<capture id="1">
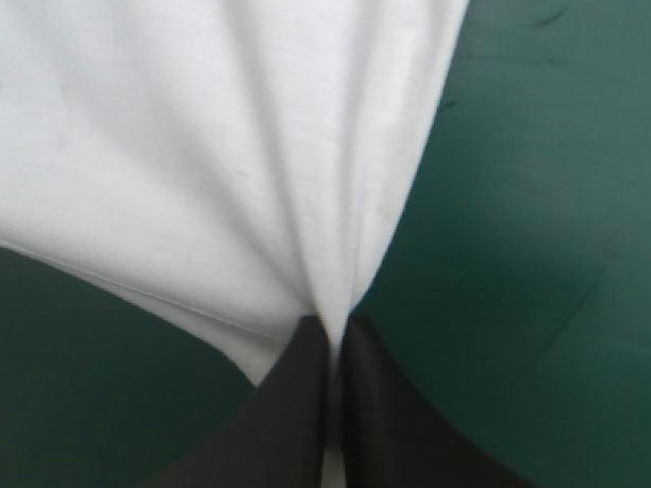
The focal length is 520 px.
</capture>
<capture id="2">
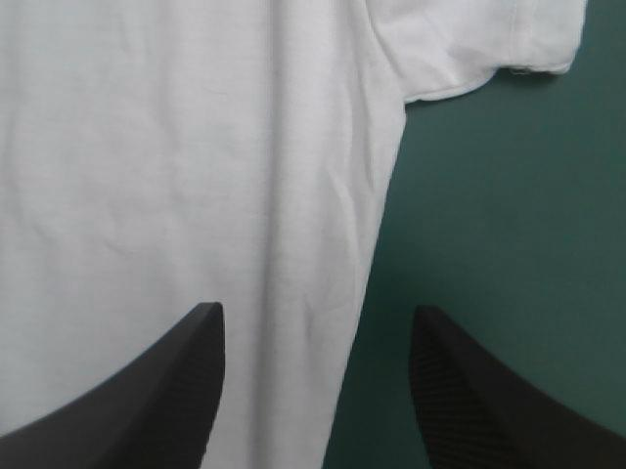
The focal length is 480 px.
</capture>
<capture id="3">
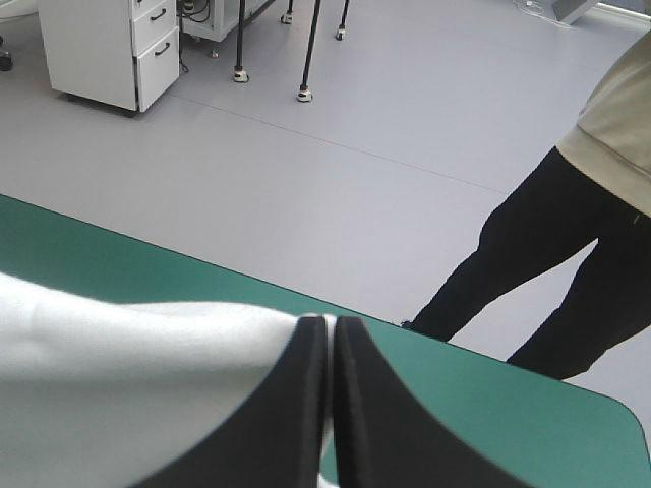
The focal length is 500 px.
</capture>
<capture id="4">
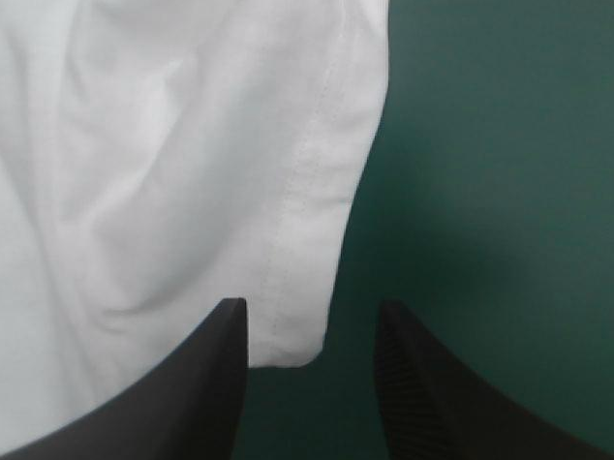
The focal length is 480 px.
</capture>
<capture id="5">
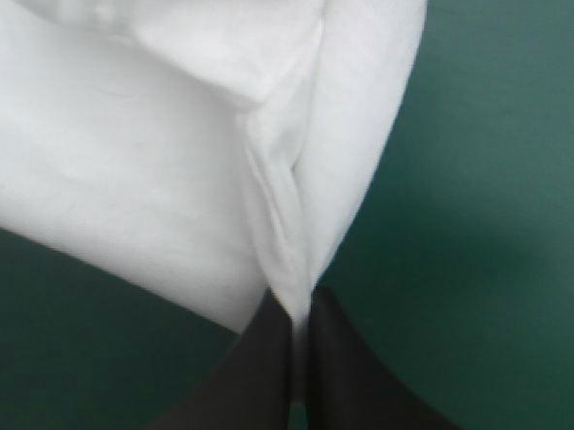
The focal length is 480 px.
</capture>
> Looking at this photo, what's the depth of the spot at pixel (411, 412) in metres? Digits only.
0.070
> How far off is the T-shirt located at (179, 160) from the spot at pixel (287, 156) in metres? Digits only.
0.031
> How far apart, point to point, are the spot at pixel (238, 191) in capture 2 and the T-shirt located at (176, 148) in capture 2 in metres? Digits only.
0.030
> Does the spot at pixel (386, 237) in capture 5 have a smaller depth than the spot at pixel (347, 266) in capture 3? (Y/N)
Y
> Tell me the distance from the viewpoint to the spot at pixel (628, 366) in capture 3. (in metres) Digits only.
1.675
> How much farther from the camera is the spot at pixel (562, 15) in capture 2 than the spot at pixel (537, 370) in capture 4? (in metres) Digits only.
0.027
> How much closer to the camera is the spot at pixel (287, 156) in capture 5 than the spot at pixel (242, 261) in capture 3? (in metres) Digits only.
1.503
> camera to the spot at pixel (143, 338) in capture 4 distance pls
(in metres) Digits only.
0.164
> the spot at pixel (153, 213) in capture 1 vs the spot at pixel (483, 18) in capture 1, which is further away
spot at pixel (153, 213) in capture 1
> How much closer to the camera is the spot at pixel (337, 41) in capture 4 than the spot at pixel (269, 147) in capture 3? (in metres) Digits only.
2.000
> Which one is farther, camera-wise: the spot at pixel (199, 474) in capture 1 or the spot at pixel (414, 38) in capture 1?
spot at pixel (414, 38) in capture 1
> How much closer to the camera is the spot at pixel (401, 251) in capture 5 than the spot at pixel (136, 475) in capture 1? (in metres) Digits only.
0.047
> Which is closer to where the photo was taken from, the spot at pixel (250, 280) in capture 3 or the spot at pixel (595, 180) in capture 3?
spot at pixel (250, 280) in capture 3
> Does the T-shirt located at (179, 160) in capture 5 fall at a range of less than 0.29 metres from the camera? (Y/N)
Y
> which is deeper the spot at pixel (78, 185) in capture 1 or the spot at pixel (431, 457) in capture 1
spot at pixel (78, 185) in capture 1
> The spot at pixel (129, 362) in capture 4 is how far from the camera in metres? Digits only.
0.165
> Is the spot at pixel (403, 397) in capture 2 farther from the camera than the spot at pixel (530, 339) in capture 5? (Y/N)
Y
